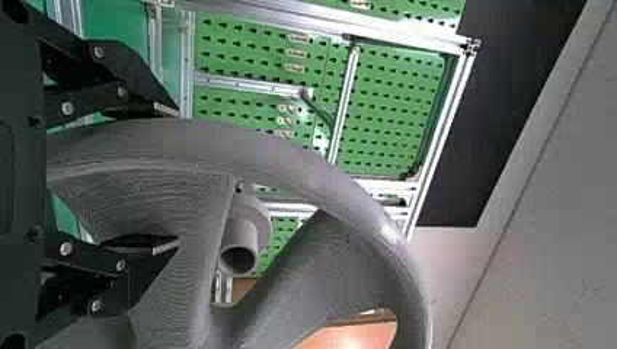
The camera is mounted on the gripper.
Measured in 3D, the distance from the spot at pixel column 210, row 53 to the gray cylindrical hub at column 249, row 217 is 0.94 m.
Checking the spot at pixel column 539, row 147 against the gray cylindrical hub at column 249, row 217, the farther from the camera turns out to be the spot at pixel column 539, row 147.
Of the spot at pixel column 427, row 240 and the spot at pixel column 544, row 15, the lower depth value goes to the spot at pixel column 544, row 15.
The direct distance between the spot at pixel column 515, row 124 and the spot at pixel column 539, row 147 works out to 0.26 m.
Measured from the camera, the spot at pixel column 515, row 124 is 1.58 m away.
